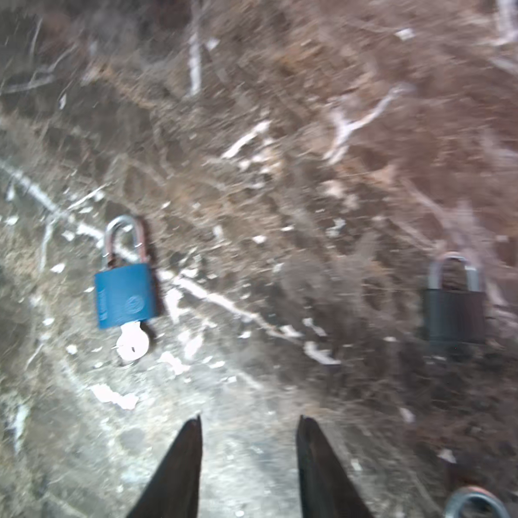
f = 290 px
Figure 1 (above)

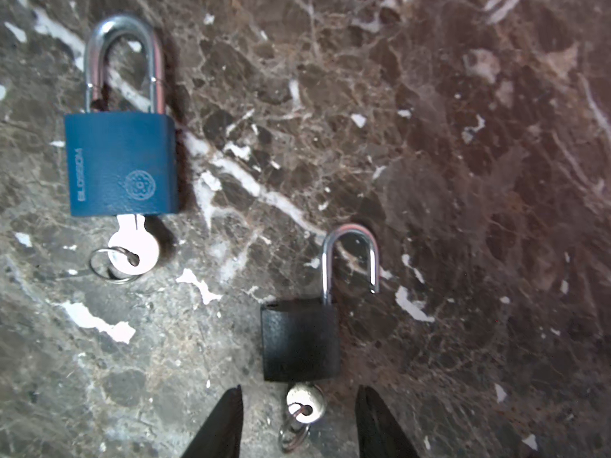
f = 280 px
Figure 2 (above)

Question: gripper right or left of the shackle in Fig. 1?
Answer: left

